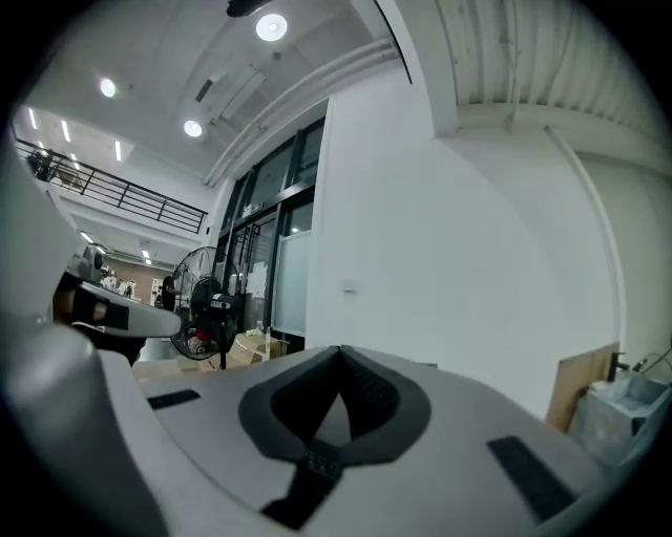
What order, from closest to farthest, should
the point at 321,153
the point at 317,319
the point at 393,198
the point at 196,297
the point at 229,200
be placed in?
the point at 393,198
the point at 317,319
the point at 321,153
the point at 196,297
the point at 229,200

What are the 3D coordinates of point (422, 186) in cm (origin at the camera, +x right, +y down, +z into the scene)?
(57.2, -55.9, 94.1)

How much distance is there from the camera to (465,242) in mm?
756

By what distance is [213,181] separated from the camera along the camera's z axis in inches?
151.99

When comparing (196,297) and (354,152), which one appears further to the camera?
(196,297)

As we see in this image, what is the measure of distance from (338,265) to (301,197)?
1427 millimetres

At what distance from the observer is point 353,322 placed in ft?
3.316

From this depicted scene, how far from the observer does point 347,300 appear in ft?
3.505

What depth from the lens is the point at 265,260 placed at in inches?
87.65

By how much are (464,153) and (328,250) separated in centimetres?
126.9

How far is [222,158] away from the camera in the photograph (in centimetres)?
323.5

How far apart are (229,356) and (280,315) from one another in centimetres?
74.6

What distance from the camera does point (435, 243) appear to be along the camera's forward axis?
33.30 inches

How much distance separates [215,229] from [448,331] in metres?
4.787

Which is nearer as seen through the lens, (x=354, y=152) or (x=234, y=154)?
(x=354, y=152)

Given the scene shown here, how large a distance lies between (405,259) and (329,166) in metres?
1.229

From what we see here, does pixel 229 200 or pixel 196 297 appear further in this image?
pixel 229 200

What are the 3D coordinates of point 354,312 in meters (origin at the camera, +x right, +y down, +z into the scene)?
(0.103, 0.291, 1.024)

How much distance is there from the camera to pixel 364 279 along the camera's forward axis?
1.032 m

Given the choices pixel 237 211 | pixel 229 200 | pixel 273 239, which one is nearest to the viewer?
pixel 273 239

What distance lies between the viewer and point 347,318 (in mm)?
1041

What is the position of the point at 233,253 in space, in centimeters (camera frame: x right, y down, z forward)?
(-216.1, -30.3, 291.6)

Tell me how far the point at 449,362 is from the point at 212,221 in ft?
16.413
